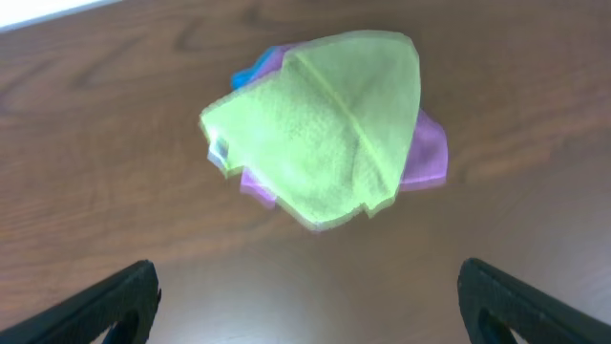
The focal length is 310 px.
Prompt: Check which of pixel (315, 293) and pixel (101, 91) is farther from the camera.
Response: pixel (101, 91)

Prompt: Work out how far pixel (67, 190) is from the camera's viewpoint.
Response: 35.6 cm

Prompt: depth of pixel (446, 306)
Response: 32.0 cm

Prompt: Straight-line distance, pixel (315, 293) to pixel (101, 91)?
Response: 34.9 cm

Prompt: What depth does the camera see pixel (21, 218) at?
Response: 35.2 cm

